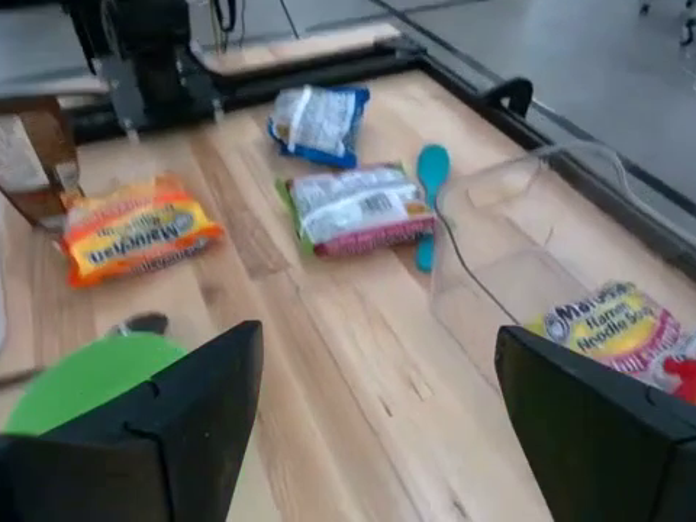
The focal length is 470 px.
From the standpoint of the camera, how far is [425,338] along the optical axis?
0.38 metres

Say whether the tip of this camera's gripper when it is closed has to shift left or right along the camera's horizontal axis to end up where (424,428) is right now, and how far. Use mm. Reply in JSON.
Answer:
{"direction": "right", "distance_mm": 45}

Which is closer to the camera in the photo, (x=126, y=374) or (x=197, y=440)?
(x=197, y=440)

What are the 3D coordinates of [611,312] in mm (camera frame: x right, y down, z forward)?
(182, 36, 328)

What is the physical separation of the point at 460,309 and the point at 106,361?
0.27 meters

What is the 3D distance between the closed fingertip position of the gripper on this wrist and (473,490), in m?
0.24

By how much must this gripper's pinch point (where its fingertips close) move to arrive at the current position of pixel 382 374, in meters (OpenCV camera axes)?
(0.017, 0.066, 0.246)

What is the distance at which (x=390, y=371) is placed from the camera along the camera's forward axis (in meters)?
0.36

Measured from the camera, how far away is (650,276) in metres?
0.43

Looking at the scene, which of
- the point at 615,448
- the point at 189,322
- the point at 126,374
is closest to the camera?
the point at 615,448

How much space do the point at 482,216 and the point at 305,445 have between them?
0.946 feet

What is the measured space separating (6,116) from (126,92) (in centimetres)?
22.1

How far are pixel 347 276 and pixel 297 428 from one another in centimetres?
14.6

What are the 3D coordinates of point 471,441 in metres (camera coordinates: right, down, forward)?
(0.084, 0.123, 0.322)

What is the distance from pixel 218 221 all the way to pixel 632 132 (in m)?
2.43

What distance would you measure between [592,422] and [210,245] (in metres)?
0.41

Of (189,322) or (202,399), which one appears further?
(189,322)

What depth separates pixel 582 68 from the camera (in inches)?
107.96

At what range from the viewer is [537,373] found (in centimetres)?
8.8

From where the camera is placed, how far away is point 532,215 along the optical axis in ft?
1.59

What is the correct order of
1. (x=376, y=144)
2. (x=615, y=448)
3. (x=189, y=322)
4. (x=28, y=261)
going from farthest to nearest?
(x=376, y=144) → (x=28, y=261) → (x=189, y=322) → (x=615, y=448)

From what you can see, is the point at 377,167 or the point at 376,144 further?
the point at 376,144

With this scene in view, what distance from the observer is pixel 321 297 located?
0.41m

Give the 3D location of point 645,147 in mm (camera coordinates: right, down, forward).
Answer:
(1381, -528, 2204)

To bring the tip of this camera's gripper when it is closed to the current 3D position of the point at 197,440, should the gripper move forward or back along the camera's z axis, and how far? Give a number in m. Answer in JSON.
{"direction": "back", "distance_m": 0.040}

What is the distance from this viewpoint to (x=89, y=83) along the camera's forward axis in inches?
25.80

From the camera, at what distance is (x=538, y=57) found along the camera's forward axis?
284.7cm
